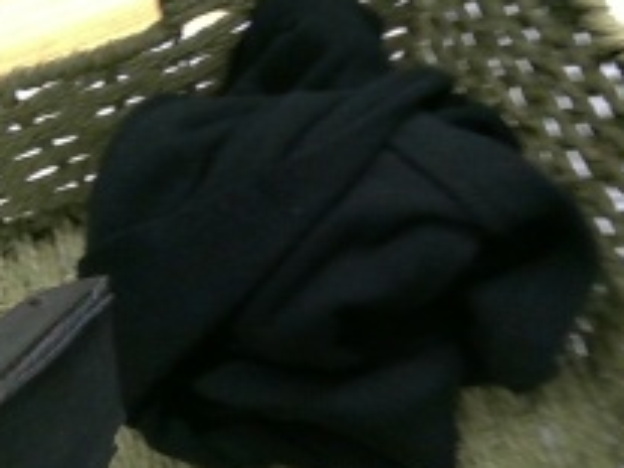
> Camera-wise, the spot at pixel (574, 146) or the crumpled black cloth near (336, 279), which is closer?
The crumpled black cloth near (336, 279)
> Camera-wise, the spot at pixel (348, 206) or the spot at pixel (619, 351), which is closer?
The spot at pixel (348, 206)
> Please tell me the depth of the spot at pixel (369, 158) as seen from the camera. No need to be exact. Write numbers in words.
Fifteen centimetres
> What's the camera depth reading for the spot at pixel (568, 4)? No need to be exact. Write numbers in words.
Fourteen centimetres
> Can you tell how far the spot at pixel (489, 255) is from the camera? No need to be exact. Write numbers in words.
Fifteen centimetres
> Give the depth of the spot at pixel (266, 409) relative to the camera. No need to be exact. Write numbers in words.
Sixteen centimetres
